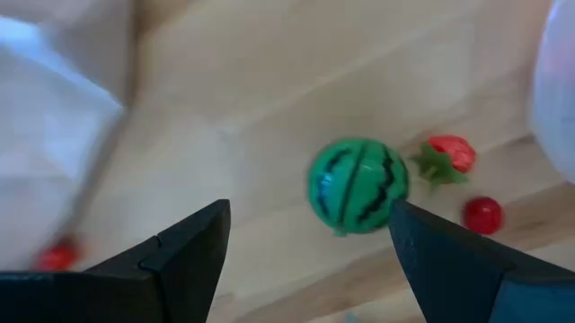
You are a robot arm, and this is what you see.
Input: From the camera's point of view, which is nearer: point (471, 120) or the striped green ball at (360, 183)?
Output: The striped green ball at (360, 183)
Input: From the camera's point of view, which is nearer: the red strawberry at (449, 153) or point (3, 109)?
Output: The red strawberry at (449, 153)
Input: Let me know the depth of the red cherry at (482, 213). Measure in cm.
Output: About 19.7cm
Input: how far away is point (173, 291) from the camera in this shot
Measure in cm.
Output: About 6.4cm
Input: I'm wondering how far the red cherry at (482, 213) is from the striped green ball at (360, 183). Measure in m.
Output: About 0.103m
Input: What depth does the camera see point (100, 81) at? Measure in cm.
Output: About 18.8cm
